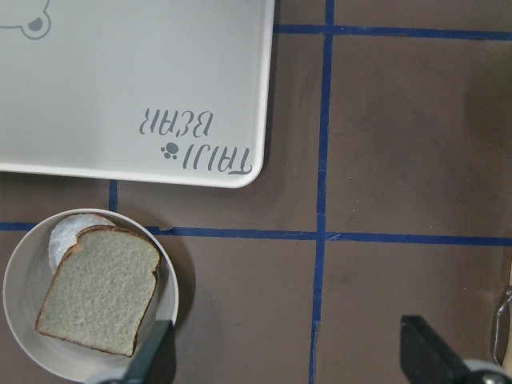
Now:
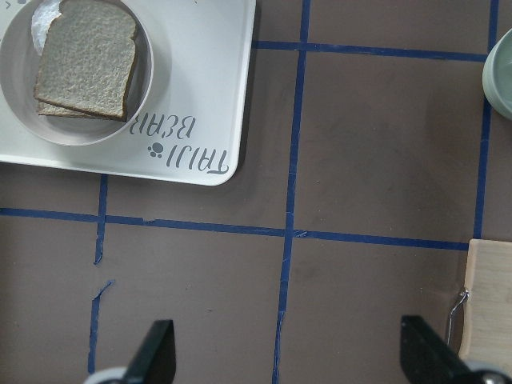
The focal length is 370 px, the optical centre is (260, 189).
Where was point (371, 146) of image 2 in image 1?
[407, 138]
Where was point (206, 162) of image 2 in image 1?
[226, 161]
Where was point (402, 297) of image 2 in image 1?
[445, 299]
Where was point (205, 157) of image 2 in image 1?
[225, 156]
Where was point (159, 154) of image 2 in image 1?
[174, 155]
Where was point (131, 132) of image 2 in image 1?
[141, 131]
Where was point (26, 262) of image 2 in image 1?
[31, 282]
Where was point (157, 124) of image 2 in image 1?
[170, 122]
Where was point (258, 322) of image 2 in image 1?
[291, 333]
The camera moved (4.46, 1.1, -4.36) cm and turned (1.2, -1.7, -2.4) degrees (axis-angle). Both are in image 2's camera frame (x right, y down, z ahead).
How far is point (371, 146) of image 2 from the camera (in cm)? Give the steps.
Same point in image 1: (407, 138)
Lens distortion: small
Corrected for the turn = (407, 138) rotated by (-1.2, 1.7, 2.4) degrees = (421, 152)
Shift in x = 421 − 371 = 50 px
Pixels from centre = 421 − 260 = 161 px
Depth = (focal length × move right − pixels from centre × move ahead) ÷ shift = (370 × 4.46 − 161 × (-4.36)) ÷ 50 = (1650.2 − (-701.96)) ÷ 50 = 2352.16 ÷ 50 = 47.0 cm
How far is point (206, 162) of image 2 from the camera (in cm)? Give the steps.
Same point in image 1: (226, 161)
Lens distortion: small
Corrected for the turn = (226, 161) rotated by (-1.2, 1.7, 2.4) degrees = (238, 168)
Shift in x = 238 − 206 = 32 px
Pixels from centre = 238 − 260 = -22 px
Depth = (focal length × move right − pixels from centre × move ahead) ÷ shift = (370 × 4.46 − (-22) × (-4.36)) ÷ 32 = (1650.2 − 95.92) ÷ 32 = 1554.28 ÷ 32 = 48.6 cm
